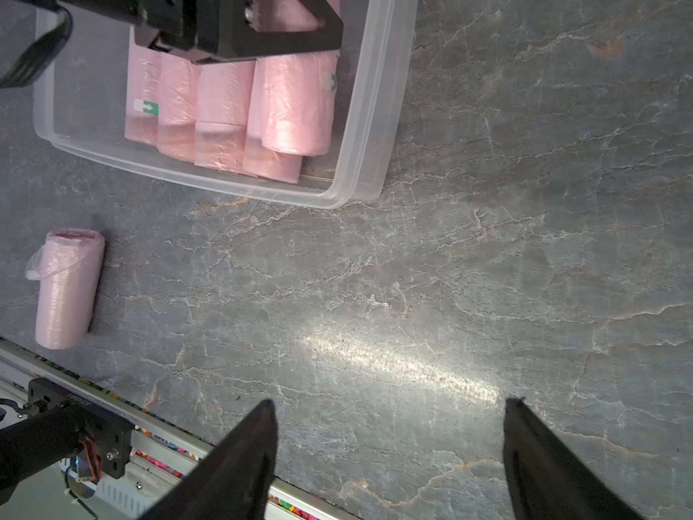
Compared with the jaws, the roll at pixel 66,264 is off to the left.
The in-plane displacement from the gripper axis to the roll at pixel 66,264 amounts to 36 cm left and 7 cm down.
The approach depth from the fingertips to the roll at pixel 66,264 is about 22 cm.
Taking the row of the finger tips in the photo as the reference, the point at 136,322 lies above it.
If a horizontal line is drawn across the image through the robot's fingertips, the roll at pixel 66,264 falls above it.
